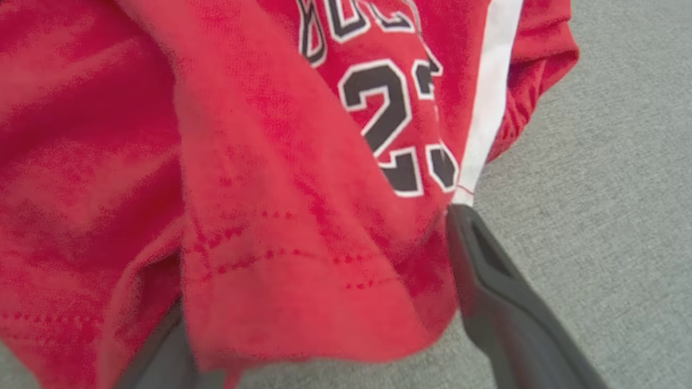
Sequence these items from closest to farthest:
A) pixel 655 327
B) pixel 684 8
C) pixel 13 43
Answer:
pixel 13 43
pixel 655 327
pixel 684 8

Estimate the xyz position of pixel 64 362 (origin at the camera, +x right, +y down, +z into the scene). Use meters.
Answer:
(-0.065, 0.039, 0.102)

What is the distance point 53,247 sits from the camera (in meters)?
0.100

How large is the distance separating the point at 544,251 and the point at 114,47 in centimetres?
14.9

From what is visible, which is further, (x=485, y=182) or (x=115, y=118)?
(x=485, y=182)

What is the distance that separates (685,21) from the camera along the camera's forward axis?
307 millimetres

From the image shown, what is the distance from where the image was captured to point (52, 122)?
96 millimetres

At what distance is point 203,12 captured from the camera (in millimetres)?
89

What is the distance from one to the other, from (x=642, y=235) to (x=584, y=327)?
0.186ft

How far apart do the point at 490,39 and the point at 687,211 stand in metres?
0.136

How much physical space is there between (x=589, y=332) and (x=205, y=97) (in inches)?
5.69

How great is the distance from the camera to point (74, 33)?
0.317 ft

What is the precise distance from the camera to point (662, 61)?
0.261 metres

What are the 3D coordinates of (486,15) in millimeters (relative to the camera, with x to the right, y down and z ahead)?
(44, -55, 136)

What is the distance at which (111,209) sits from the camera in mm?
96

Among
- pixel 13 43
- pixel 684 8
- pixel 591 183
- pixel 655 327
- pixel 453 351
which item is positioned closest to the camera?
pixel 13 43

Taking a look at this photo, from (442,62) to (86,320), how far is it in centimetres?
11.6

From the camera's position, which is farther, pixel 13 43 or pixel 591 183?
pixel 591 183

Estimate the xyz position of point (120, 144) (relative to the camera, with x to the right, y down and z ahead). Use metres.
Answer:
(-0.051, -0.011, 0.100)

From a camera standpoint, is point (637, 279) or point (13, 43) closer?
point (13, 43)

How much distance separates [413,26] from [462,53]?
0.020 m

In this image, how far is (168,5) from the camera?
8.7cm

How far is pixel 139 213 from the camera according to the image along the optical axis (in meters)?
0.098
